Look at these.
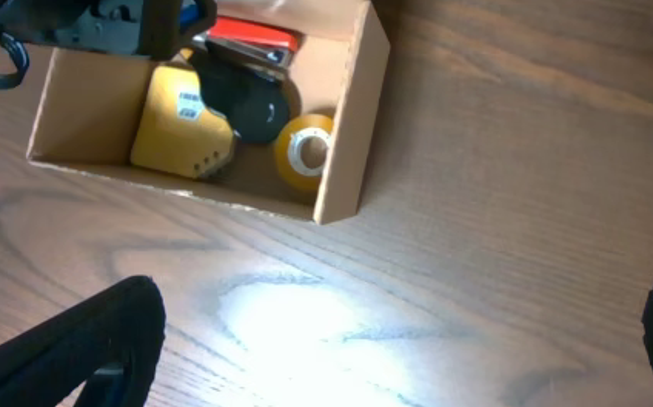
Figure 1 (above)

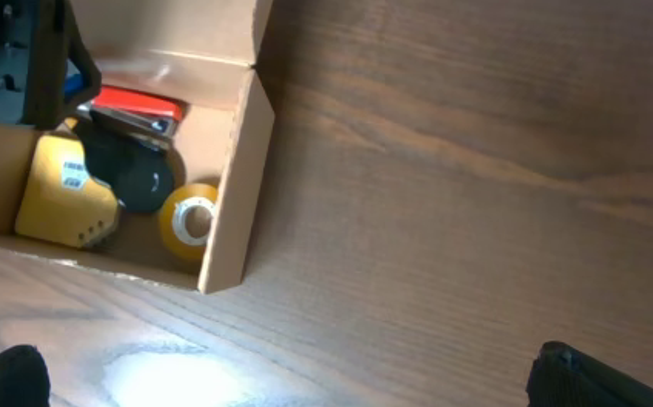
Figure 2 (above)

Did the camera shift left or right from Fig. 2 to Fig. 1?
left

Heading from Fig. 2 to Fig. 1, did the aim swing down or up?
down

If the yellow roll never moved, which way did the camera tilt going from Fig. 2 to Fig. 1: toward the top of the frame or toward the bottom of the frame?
toward the bottom of the frame

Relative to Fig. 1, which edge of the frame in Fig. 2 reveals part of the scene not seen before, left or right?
right

